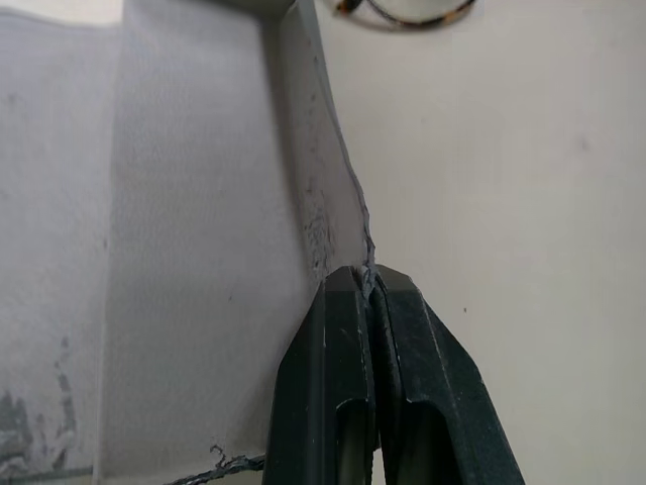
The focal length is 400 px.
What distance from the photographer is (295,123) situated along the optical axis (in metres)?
0.128

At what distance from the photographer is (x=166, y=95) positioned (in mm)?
128

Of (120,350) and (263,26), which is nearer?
(120,350)

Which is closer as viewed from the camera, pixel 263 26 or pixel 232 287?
pixel 232 287

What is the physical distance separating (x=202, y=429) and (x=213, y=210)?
58mm

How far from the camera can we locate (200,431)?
0.087 meters

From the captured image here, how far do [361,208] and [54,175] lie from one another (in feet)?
0.294

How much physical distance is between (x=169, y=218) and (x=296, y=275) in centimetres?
3.9

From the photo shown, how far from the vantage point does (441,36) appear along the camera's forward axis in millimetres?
137

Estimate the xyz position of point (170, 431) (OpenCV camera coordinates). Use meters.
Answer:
(-0.033, 0.041, 0.087)

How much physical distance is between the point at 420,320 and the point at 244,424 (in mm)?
47

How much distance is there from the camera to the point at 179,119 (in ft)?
0.413

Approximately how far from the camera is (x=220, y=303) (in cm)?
10.3

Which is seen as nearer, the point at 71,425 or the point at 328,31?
the point at 71,425

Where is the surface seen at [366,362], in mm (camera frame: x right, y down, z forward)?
(7, 18, 63)

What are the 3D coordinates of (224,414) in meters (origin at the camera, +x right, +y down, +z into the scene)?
(-0.022, 0.038, 0.089)

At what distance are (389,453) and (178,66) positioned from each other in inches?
5.09

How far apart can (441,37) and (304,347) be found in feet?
0.396

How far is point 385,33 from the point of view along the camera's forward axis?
5.47 inches

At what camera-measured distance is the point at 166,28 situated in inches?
5.42

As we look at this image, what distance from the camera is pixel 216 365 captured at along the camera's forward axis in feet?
0.308
